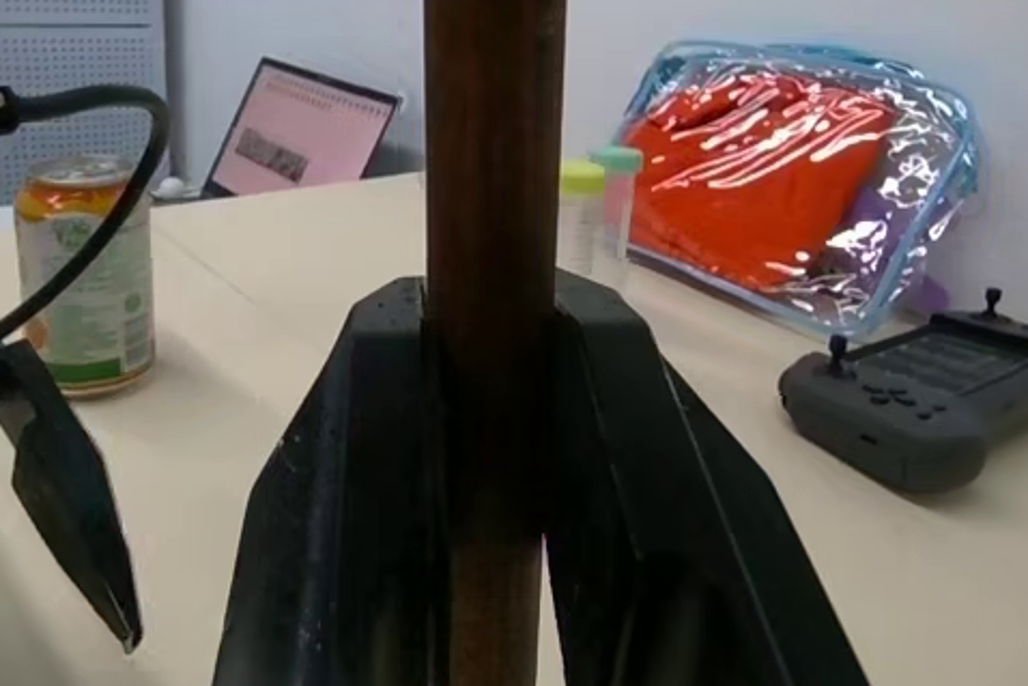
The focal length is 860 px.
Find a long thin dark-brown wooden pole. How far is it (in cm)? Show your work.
Position in the image: (497, 138)
Endpoints: (426, 223), (555, 223)
Size in pixels = 555 - 426 = 129 px
True size ≈ 1.2 cm
Depth = focal length × true size / size in pixels = 860 × 1.2 / 129 = 8.0 cm
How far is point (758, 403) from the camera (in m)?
0.46
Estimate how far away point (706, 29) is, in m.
0.73
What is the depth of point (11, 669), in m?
0.27
